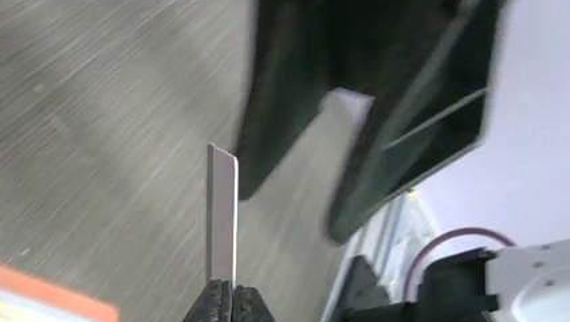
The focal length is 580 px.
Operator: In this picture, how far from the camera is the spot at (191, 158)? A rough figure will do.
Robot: roughly 44 cm
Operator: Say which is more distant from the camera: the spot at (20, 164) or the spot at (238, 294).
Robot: the spot at (20, 164)
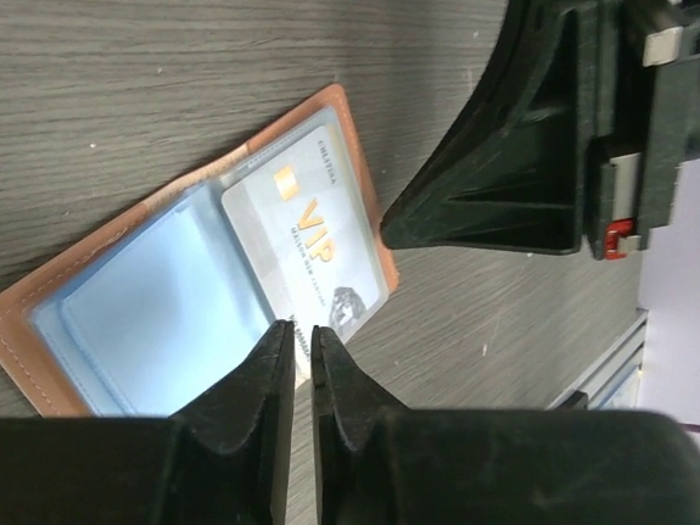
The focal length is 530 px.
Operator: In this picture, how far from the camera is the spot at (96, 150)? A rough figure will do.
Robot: roughly 15 cm
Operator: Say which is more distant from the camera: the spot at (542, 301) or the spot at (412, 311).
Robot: the spot at (542, 301)
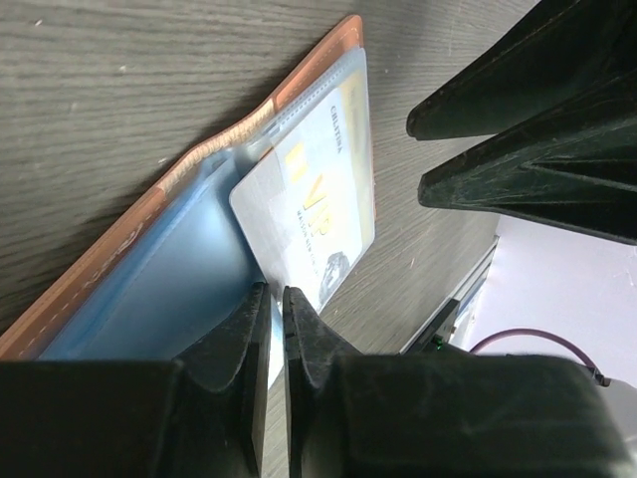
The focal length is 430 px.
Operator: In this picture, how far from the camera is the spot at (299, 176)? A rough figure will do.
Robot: roughly 14 cm
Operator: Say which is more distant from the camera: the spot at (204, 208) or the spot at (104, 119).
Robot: the spot at (204, 208)
